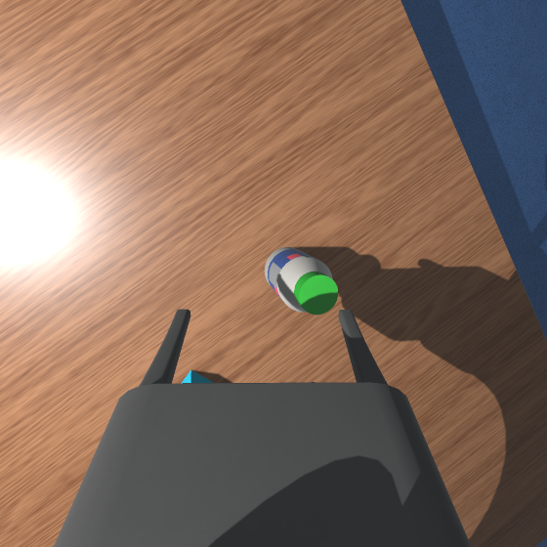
Guess how far the surface at x=426, y=73 is from the lens. A rough figure will do. 32 centimetres.
Depth reading at the surface at x=288, y=165? A rough figure will do. 31 centimetres.
Compute the norm of the vector from the bottle seen at x=301, y=280 to the surface at x=516, y=178. A rough figure will do. 140 centimetres.
Has the bottle seen at x=301, y=280 got more than 40 centimetres of space between it and the camera? Write 1 for yes and 0 for no. 0
